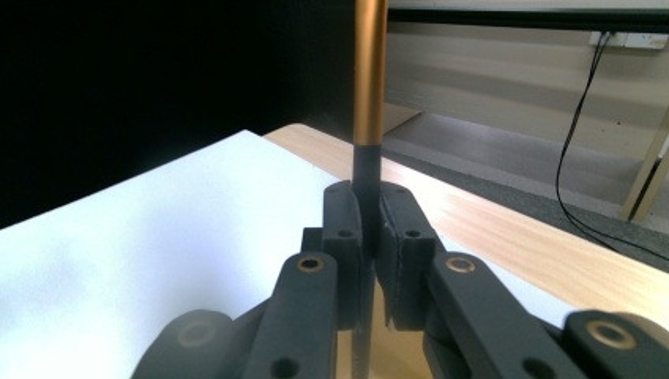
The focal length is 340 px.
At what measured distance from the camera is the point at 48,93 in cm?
59.5

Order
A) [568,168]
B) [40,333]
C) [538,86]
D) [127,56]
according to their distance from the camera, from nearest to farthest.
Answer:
[40,333]
[127,56]
[538,86]
[568,168]

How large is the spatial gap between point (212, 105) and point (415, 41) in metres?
0.964

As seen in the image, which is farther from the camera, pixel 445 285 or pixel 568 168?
pixel 568 168

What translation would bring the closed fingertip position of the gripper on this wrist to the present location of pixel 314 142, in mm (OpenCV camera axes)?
(-40, -80, 445)

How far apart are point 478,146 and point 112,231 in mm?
1652

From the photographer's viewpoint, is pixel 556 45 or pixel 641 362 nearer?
pixel 641 362

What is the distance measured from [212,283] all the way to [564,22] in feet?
2.830

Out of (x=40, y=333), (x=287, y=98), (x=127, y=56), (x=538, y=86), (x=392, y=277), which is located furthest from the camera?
(x=538, y=86)

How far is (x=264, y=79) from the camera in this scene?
0.891 meters

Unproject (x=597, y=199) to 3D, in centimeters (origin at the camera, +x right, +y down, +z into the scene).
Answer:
(98.8, 4.4, 127.6)

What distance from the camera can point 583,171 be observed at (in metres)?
1.422

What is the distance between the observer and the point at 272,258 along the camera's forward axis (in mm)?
325

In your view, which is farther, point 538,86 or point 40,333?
point 538,86

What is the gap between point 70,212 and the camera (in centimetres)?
43.4

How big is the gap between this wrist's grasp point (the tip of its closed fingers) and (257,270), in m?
0.228

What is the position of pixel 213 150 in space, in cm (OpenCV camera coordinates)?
(-18.8, -5.8, 53.4)

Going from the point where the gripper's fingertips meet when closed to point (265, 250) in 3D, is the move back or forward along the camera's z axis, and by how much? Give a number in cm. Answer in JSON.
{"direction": "forward", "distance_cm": 22.3}

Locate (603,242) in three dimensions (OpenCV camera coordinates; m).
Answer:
(0.884, 0.178, 1.114)

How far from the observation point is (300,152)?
534 millimetres

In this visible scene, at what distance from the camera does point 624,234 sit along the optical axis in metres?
1.128

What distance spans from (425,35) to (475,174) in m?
0.627

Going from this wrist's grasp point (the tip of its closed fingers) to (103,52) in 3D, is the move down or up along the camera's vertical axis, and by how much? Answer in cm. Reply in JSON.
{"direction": "up", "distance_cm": 25.6}

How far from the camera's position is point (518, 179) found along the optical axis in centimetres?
144.1

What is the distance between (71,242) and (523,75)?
1322 mm

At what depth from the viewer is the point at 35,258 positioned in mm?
367

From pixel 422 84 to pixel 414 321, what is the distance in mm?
1543
